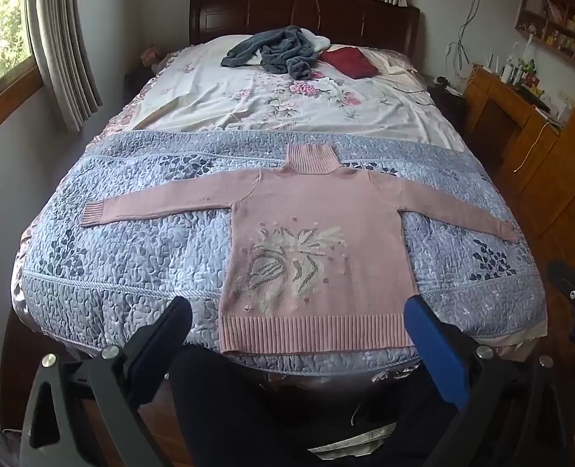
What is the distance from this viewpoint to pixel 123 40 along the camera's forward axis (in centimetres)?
122.7

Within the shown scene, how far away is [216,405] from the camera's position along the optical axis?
1.100 ft

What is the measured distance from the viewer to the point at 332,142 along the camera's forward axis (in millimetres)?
895

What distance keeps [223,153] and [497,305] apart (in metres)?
0.942

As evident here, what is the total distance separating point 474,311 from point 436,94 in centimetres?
189.0

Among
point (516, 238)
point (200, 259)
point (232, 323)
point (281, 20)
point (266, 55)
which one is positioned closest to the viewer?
point (232, 323)

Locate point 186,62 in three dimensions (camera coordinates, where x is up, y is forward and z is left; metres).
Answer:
(1.086, 1.286, 0.662)

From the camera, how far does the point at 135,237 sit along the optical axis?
1.864 ft

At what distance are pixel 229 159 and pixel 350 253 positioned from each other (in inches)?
19.41

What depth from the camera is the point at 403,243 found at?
59.7 centimetres

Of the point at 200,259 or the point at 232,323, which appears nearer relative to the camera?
the point at 232,323

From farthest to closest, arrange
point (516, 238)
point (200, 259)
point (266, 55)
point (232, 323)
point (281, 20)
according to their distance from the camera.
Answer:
point (281, 20) → point (266, 55) → point (516, 238) → point (200, 259) → point (232, 323)

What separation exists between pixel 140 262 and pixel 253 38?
4.880 ft

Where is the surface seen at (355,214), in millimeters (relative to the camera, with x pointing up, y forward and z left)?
(51, 667, -180)

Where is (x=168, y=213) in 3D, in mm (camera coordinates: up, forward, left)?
(52, 632, 316)

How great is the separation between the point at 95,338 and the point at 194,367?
28.5cm

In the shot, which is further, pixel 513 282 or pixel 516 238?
pixel 516 238

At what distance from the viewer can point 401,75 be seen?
1330mm

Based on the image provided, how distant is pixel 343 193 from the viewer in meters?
0.720

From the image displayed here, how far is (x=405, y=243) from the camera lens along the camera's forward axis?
1.971 feet

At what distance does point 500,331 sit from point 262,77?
58.02 inches

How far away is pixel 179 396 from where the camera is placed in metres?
0.351

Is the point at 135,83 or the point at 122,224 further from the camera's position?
the point at 135,83
